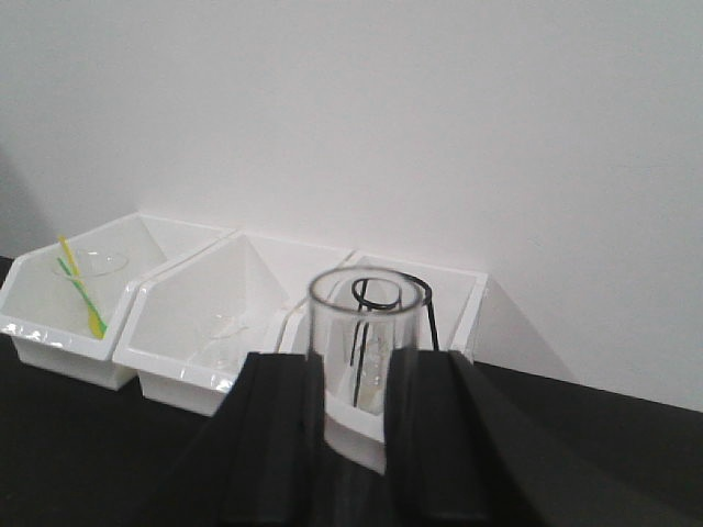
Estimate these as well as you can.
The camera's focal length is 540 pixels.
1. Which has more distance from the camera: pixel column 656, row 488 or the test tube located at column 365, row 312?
Pixel column 656, row 488.
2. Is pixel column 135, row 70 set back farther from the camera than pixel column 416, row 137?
Yes.
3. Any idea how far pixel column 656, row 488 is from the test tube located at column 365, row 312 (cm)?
48.2 centimeters.
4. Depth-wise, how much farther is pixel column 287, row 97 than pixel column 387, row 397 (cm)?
51.6 centimeters.
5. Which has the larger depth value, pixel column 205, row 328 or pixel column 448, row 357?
Pixel column 205, row 328.
